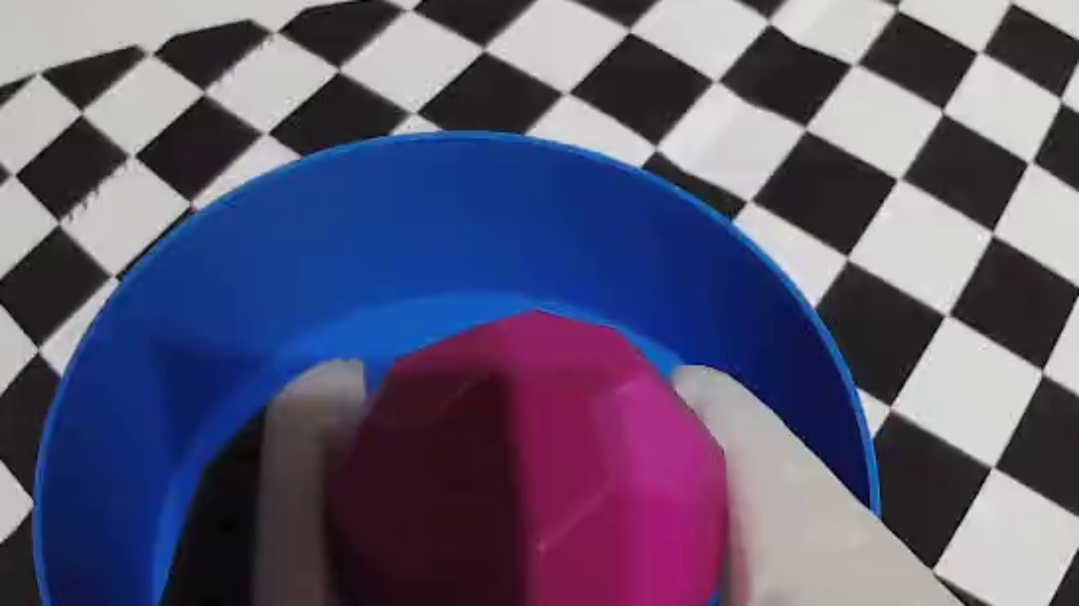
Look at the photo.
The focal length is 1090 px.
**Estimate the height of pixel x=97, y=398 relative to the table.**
It's 1.4 inches up.

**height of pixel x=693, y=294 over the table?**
Its height is 0.8 inches.

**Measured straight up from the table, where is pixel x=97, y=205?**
It's 0.0 inches up.

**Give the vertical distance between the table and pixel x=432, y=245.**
Its height is 0.6 inches.

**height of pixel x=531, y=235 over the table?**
Its height is 0.7 inches.

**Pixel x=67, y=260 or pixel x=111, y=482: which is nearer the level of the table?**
Pixel x=67, y=260 is lower.

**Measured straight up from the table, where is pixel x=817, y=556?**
Its height is 2.8 inches.

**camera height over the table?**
It's 6.1 inches up.

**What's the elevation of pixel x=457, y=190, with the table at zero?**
It's 1.2 inches up.

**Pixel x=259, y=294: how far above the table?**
Its height is 0.8 inches.

